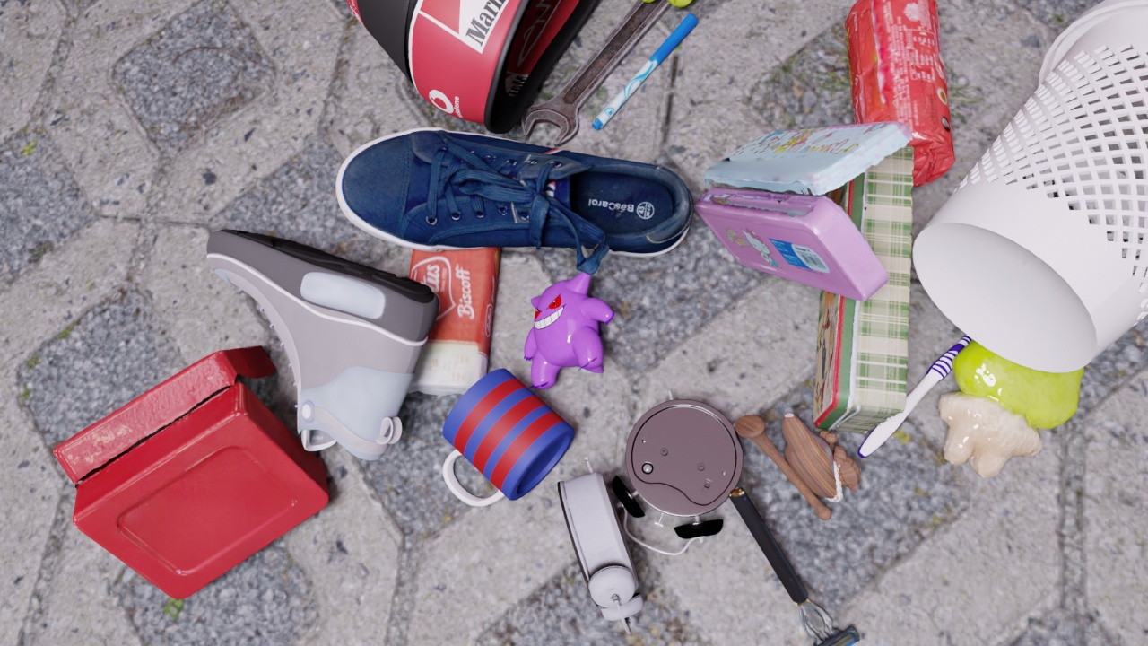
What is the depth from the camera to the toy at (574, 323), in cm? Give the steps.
Edge pixels: (552, 284), (552, 386)
Real size across the line of sight ≈ 8.4 cm
Size in the image = 386 − 284 = 102 px
Focal length ≈ 820 px
Distance from the camera = focal length × real size ÷ size in the image = 820 × 8.4 ÷ 102 = 67.5 cm
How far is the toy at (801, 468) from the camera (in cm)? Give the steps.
Edge pixels: (739, 418), (832, 514)
Real size across the line of sight ≈ 10.1 cm
Size in the image = √((832 − 739)² + (514 − 418)²) = 134 px
Distance from the camera = focal length × real size ÷ size in the image = 820 × 10.1 ÷ 134 = 61.8 cm
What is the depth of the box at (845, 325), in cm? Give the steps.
Edge pixels: (870, 167), (860, 432)
Real size across the line of sight ≈ 20.1 cm
Size in the image = √((870 − 860)² + (432 − 167)²) = 265 px
Distance from the camera = focal length × real size ÷ size in the image = 820 × 20.1 ÷ 265 = 62.2 cm
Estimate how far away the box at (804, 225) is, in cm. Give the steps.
Edge pixels: (695, 209), (911, 134)
Real size across the line of sight ≈ 16.5 cm
Size in the image = √((911 − 695)² + (209 − 134)²) = 229 px
Distance from the camera = focal length × real size ÷ size in the image = 820 × 16.5 ÷ 229 = 59.1 cm
